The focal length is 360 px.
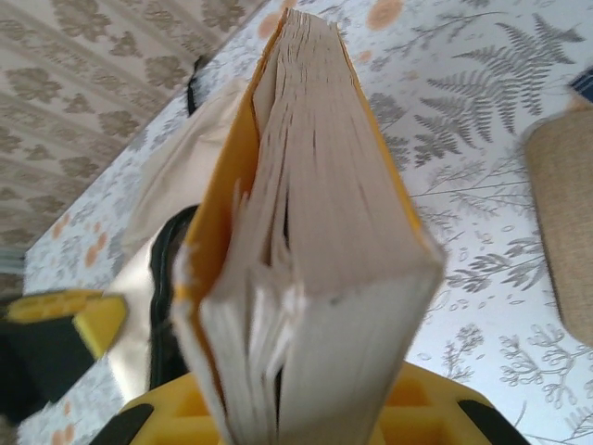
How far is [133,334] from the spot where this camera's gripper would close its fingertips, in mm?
209

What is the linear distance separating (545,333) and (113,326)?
0.300 metres

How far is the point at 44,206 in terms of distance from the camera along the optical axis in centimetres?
77.7

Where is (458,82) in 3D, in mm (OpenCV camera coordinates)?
(147, -129, 331)

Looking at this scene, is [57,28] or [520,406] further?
[57,28]

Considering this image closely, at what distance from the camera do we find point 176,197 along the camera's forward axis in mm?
460

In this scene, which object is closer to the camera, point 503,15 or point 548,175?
point 548,175

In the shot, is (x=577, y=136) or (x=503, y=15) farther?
(x=503, y=15)

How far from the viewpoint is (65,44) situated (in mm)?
517

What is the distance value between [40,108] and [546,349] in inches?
29.15

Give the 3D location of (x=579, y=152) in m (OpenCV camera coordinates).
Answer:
(0.187, -0.046, 0.238)

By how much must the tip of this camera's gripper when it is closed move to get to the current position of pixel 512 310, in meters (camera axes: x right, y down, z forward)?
(0.158, 0.030, 0.175)

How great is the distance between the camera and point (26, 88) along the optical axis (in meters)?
0.553

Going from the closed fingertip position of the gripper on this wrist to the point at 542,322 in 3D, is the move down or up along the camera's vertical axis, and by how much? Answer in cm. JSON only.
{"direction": "down", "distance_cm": 3.6}

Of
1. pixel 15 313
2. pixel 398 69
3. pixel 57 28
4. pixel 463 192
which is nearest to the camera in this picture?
pixel 15 313

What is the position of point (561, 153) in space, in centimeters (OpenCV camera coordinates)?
(18.0, -4.7, 24.5)

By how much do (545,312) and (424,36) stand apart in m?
0.278

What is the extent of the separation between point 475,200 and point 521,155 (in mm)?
49

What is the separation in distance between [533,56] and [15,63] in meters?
0.652

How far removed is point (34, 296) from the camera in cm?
23.9

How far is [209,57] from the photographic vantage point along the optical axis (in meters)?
0.581

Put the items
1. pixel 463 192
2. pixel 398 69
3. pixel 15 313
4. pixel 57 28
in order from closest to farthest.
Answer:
pixel 15 313 → pixel 463 192 → pixel 398 69 → pixel 57 28

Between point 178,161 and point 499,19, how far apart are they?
0.392 metres

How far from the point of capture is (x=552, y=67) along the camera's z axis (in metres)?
0.289

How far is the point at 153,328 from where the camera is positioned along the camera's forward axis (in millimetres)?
259

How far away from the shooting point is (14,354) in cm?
20.1

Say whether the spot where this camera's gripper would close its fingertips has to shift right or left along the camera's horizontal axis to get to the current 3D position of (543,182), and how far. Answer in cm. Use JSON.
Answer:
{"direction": "right", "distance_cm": 16.9}
